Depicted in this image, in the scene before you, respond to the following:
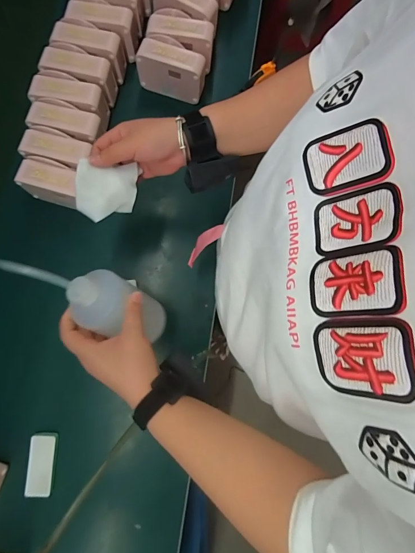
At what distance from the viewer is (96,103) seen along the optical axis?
0.560m

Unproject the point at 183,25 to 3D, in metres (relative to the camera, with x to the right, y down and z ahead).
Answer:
(-0.045, -0.466, 0.571)

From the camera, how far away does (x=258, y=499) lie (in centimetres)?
32.1

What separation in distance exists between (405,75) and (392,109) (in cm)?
2.0

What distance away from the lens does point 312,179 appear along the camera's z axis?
0.761 feet

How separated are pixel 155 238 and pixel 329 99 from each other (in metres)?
0.556

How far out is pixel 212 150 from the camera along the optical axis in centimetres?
41.0

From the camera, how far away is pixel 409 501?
18.6 centimetres

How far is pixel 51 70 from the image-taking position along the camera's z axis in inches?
21.69

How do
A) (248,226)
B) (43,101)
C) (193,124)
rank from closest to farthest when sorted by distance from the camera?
(248,226)
(193,124)
(43,101)

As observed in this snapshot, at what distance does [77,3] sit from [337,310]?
711 mm

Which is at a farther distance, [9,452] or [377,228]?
[9,452]

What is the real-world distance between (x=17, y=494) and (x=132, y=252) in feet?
1.510

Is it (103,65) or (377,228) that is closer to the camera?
(377,228)

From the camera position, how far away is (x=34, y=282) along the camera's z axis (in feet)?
2.203

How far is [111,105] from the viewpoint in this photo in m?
0.634

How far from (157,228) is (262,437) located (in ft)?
1.592

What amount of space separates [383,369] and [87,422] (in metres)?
0.609

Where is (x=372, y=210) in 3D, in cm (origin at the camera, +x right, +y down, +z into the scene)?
(10.1, -4.2, 20.6)

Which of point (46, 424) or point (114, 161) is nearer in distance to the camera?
point (114, 161)

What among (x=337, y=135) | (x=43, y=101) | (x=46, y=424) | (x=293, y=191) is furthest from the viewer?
(x=46, y=424)

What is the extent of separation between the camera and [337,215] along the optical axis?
223mm

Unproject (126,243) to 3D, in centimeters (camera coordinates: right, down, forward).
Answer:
(-18.0, -7.7, 72.4)
